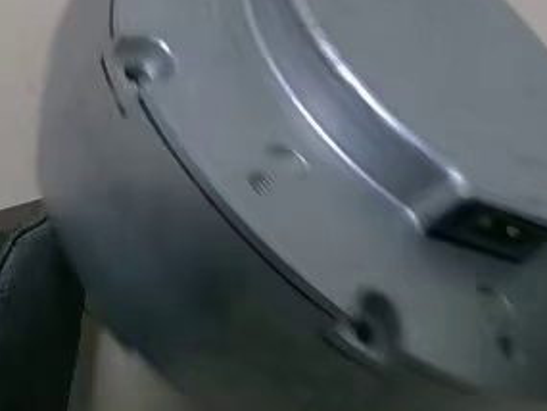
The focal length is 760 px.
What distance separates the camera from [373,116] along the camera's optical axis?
80 millimetres

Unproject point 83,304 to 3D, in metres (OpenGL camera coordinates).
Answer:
(-0.024, -0.013, -0.100)

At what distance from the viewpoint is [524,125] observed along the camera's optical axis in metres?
0.096

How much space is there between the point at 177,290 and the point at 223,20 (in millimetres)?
29

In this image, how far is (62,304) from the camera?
9.1 cm

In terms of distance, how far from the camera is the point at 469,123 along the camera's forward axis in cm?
8.8

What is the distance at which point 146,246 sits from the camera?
0.076 metres

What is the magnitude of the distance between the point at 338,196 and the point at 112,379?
4.2 centimetres

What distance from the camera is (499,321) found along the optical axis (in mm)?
83

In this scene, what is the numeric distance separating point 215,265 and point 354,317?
0.044ft

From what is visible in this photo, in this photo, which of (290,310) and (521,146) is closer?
(290,310)

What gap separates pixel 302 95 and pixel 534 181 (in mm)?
30

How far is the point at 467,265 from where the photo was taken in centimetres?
8.4

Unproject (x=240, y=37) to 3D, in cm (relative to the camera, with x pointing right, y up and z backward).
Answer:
(-0.3, 1.8, -8.0)

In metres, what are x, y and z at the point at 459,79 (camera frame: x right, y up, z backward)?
(0.023, 0.016, -0.093)

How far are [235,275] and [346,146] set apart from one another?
2.0 cm

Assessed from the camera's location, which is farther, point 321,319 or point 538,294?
point 538,294

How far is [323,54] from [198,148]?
0.062 ft

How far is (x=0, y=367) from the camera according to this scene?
7.2 centimetres

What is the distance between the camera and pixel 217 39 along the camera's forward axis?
0.078m
